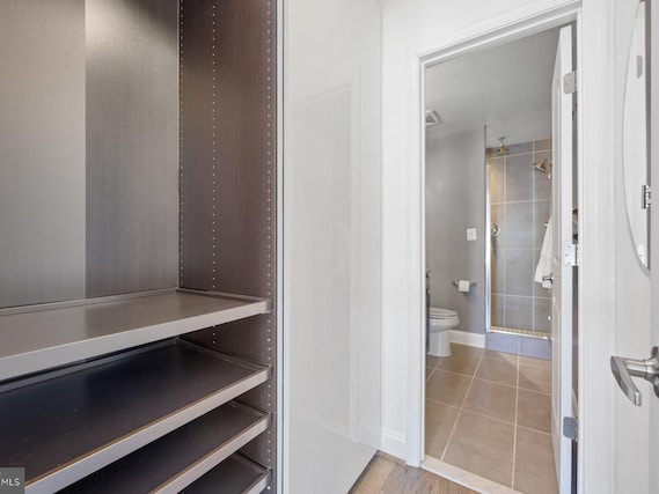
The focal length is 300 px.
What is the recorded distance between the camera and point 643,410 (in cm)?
105

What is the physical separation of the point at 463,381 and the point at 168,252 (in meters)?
2.53

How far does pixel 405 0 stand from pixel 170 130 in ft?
4.45

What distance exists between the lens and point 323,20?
117 cm

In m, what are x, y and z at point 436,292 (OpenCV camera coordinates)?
(1.28, 0.55, 3.77)

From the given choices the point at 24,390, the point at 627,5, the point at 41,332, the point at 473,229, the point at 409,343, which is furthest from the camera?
the point at 473,229

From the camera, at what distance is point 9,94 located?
0.80 meters

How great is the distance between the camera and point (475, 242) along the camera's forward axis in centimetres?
351

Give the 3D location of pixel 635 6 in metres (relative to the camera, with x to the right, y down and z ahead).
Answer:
(0.89, -0.70, 0.93)

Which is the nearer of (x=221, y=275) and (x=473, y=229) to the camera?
(x=221, y=275)

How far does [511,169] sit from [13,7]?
406cm

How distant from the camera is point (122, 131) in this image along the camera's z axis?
1.05m

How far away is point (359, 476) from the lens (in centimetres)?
149

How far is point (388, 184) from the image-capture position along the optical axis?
5.43ft

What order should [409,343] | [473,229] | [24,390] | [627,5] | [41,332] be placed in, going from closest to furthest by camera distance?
1. [41,332]
2. [24,390]
3. [627,5]
4. [409,343]
5. [473,229]

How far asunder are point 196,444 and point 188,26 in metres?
1.49

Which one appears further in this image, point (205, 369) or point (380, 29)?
point (380, 29)

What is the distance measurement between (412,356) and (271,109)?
52.2 inches

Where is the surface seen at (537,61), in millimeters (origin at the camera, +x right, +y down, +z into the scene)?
(1419, -1269, 2159)

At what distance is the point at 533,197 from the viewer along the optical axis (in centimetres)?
345

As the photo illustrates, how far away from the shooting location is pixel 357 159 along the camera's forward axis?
4.64ft

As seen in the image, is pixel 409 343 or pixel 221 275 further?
pixel 409 343

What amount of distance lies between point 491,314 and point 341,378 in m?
2.93
